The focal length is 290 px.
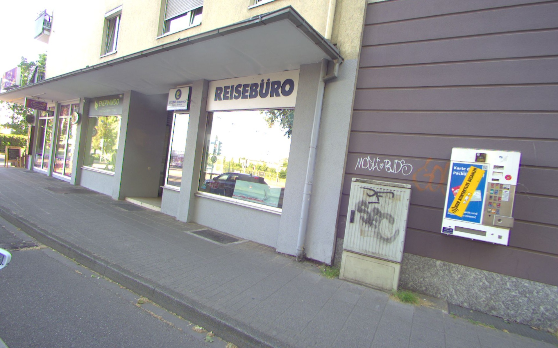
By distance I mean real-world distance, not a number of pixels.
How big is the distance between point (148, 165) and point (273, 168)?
13.2ft

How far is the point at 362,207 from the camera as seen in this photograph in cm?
389

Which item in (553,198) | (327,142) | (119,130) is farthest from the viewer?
(119,130)

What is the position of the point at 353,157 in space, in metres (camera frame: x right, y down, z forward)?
(1.10, -0.35, 4.32)

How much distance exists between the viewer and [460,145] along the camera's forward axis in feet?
12.1

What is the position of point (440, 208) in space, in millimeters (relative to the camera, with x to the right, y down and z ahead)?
(2093, 336, 3754)

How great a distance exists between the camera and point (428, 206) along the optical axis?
12.6 ft

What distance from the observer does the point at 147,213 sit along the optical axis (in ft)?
23.5

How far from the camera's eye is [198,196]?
21.0 ft

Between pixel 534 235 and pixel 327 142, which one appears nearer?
pixel 534 235

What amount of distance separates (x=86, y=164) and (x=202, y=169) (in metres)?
6.95

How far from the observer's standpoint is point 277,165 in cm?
975

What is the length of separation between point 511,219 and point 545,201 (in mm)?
535

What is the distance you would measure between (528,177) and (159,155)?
9128mm

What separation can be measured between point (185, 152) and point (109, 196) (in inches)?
167

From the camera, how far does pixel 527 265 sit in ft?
10.8

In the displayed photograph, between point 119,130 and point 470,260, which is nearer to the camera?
point 470,260

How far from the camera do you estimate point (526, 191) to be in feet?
11.0

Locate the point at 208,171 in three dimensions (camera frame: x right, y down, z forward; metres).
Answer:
(-1.60, -0.23, 6.43)

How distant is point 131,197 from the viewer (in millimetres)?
8742

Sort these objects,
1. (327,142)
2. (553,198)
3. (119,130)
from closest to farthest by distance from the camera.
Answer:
(553,198) → (327,142) → (119,130)

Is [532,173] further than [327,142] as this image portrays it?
No

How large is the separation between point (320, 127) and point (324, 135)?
0.50 ft
